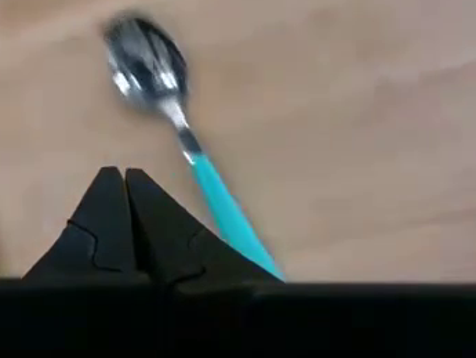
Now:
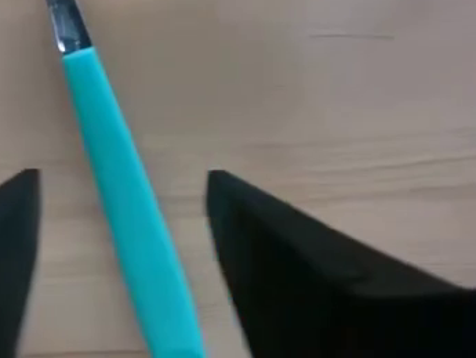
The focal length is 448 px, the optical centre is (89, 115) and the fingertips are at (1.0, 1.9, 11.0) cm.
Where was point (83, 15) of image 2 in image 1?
[198, 141]
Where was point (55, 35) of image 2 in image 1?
[183, 151]
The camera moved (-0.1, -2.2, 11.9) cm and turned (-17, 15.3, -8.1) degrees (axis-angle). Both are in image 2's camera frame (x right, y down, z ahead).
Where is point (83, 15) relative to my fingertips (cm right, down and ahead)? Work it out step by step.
Same point in image 1: (198, 141)
Lens distortion: small
With the camera's turn undone = (198, 141) rotated by (17, -15.3, 8.1) degrees = (82, 14)
Disparity in x = 82 - 83 = -1 px, too small to triangulate
Depth by eye: about 13.4 cm
Right of the camera = (x - centre x) * depth / focal length = (83 - 89) * 13.4 / 448 = -0.2 cm
Down from the camera = (y - centre y) * depth / focal length = (15 - 115) * 13.4 / 448 = -3.0 cm
Offset = (right, down, depth) - fingertips = (-0.2, -3.0, 13.4) - (1.0, 1.9, 11.0) = (-1.2, -4.9, 2.4) cm
Between the fingers? no
